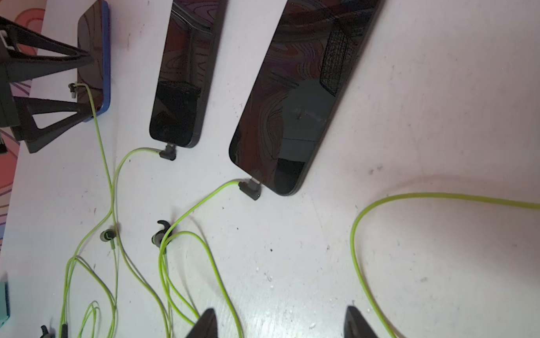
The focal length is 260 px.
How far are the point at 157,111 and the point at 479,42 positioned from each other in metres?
0.274

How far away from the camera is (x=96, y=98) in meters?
0.355

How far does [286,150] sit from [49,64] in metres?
0.252

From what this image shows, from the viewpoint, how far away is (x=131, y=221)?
0.299 metres

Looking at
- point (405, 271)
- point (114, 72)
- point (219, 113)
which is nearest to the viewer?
point (405, 271)

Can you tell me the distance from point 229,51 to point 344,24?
11.0 cm

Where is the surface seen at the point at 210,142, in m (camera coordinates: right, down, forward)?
(-0.055, -0.023, 0.247)

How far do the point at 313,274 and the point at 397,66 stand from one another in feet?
0.452

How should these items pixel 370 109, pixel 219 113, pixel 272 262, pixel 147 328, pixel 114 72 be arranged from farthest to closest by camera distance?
pixel 114 72 > pixel 147 328 > pixel 219 113 > pixel 272 262 > pixel 370 109

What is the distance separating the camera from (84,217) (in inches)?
14.02

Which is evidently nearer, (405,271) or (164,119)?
(405,271)

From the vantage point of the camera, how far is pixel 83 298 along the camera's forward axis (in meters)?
0.336

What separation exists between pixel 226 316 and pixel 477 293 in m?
0.173

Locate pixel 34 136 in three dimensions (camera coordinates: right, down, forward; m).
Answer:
(-0.257, -0.033, 0.301)

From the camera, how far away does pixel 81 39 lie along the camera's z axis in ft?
1.308

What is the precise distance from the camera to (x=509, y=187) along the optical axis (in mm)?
128

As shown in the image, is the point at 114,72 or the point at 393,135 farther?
the point at 114,72

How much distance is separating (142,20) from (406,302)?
1.247 ft

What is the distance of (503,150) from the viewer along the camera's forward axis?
131mm

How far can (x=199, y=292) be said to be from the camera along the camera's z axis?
9.22 inches

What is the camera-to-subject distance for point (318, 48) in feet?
0.619

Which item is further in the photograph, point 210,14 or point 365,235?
point 210,14

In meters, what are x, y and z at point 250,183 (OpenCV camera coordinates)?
(-0.015, 0.011, 0.211)
